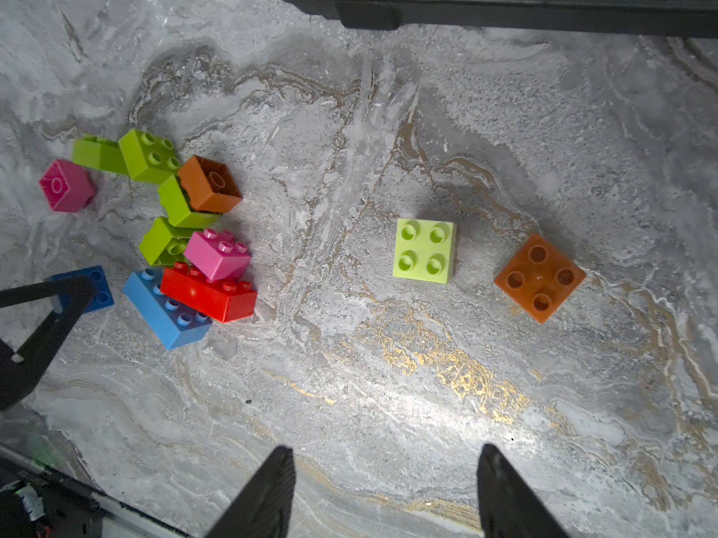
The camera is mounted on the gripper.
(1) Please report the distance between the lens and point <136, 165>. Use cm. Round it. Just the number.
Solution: 27
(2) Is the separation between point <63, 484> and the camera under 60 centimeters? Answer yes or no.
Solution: Yes.
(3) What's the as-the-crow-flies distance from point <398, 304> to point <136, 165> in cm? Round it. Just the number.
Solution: 22
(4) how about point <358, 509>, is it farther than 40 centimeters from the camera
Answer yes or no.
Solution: No.
